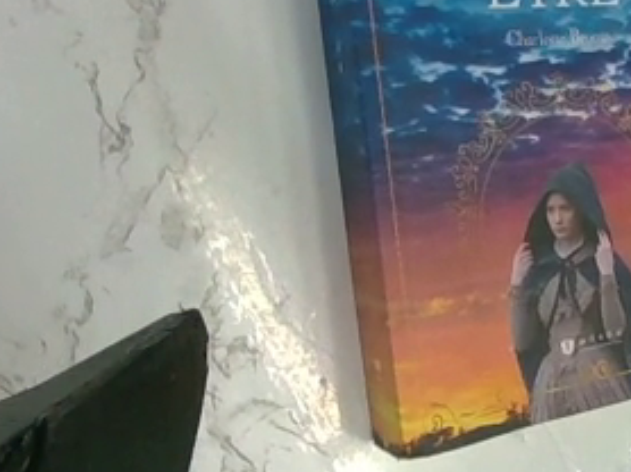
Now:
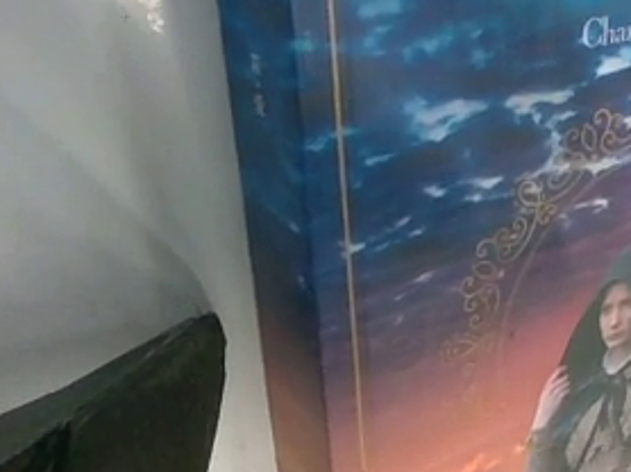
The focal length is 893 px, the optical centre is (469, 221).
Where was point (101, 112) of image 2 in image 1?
[266, 77]
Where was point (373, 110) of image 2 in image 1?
[393, 59]
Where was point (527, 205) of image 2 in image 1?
[487, 130]
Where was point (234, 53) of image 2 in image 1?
[329, 49]
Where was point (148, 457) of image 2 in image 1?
on the gripper
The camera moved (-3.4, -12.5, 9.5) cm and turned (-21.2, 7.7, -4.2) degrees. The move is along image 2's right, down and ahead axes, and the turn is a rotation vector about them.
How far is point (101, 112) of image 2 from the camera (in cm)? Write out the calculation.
Same point in image 1: (266, 77)
Lens distortion: small
With the camera's turn undone = (266, 77) rotated by (21.2, -7.7, 4.2) degrees = (119, -342)
Disparity in y = -342 - 112 = -454 px
Pixels from centre = -342 - 221 = -563 px
Depth = (focal length * move down - pixels from centre * move ahead) / disparity = (893 * (-12.5) - (-563) * 9.5) / (-454) = (-11162.5 - (-5348.5)) / (-454) = -5814 / (-454) = 12.8 cm
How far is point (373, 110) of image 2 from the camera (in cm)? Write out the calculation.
Same point in image 1: (393, 59)
Lens distortion: small
With the camera's turn undone = (393, 59) rotated by (21.2, -7.7, 4.2) degrees = (275, -346)
Disparity in y = -346 - 110 = -456 px
Pixels from centre = -346 - 221 = -567 px
Depth = (focal length * move down - pixels from centre * move ahead) / disparity = (893 * (-12.5) - (-567) * 9.5) / (-456) = (-11162.5 - (-5386.5)) / (-456) = -5776 / (-456) = 12.7 cm
